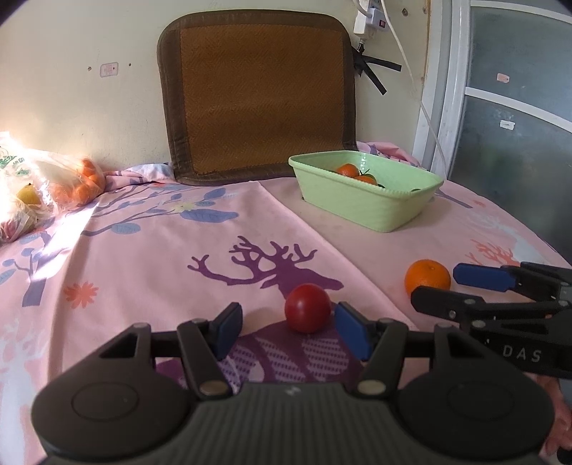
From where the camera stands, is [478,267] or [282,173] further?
[282,173]

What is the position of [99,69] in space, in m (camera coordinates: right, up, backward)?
(-0.324, 0.297, -0.281)

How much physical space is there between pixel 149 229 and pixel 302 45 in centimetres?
42.4

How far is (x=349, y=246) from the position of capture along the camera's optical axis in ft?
0.820

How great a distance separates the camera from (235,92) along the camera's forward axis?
406 millimetres

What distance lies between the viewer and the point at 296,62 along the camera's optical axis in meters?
0.415

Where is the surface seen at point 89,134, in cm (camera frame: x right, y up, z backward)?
(-35.4, 19.5, -33.3)

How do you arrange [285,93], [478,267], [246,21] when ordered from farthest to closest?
[285,93]
[246,21]
[478,267]

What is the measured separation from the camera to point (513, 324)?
0.088 metres

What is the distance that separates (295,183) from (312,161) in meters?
0.051

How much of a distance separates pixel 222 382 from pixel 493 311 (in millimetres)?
128

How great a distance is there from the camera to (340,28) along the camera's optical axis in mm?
405

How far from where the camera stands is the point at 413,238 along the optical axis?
273mm

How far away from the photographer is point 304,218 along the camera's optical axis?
293 millimetres

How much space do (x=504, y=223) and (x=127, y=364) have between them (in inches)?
20.15

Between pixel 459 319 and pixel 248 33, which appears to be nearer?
pixel 459 319

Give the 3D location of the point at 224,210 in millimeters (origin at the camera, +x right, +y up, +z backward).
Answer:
(-79, 41, -299)

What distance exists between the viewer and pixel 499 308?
0.102 metres

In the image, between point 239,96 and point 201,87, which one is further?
point 239,96

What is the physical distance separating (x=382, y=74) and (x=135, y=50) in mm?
536

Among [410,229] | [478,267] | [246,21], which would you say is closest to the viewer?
[478,267]

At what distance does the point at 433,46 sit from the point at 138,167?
2.553 ft

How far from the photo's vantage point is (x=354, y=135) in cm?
55.0
